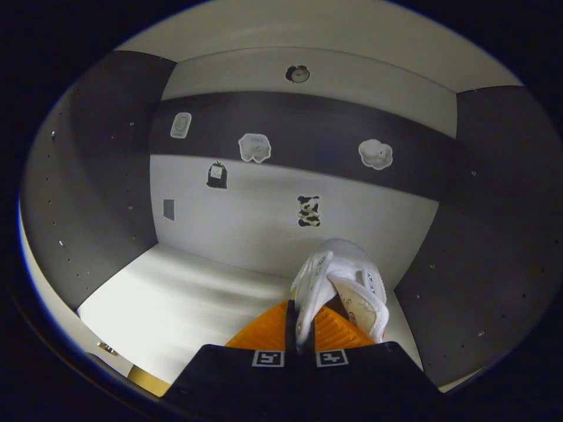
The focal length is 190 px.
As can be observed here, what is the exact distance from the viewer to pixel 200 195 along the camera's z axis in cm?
28.3

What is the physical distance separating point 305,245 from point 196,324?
0.700 ft

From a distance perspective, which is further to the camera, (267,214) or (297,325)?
(267,214)

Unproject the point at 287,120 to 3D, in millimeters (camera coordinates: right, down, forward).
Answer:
(5, -136, 222)

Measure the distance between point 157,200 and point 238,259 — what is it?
20.3cm

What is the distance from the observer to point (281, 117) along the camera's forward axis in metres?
0.222

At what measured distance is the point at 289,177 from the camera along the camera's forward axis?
0.824 feet

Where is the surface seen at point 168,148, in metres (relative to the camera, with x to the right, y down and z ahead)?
(-0.194, -0.120, 0.261)

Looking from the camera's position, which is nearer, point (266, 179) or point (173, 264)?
point (266, 179)

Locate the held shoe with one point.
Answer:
(343, 275)

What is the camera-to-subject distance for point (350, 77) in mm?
181

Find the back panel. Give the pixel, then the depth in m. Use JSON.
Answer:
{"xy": [272, 205], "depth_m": 0.270}

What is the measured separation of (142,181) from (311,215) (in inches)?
12.12

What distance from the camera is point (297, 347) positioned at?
7.7 cm

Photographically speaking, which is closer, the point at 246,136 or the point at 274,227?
the point at 246,136

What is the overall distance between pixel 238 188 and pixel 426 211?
291 millimetres

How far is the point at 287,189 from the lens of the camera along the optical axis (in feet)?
0.845

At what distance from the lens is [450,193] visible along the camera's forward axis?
0.190 m

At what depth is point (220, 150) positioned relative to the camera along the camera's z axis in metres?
0.252
